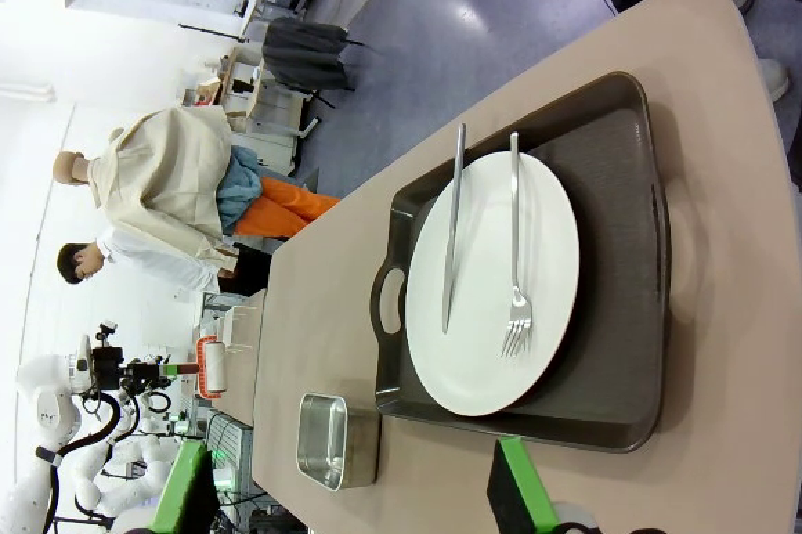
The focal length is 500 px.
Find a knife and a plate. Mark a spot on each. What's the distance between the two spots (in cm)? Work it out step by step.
Knife: at (462, 129), depth ≈ 50.7 cm
Plate: at (462, 368), depth ≈ 49.6 cm
Offset across the image ≈ 25.3 cm
Depth offset = 50.7 - 49.6 = 1.1 cm
Total distance = sqrt(offset across the image^2 + depth offset^2) = sqrt(25.3^2 + 1.1^2) = 25.3 cm
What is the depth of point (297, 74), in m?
3.132
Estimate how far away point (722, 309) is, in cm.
27.3
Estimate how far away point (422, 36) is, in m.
2.450
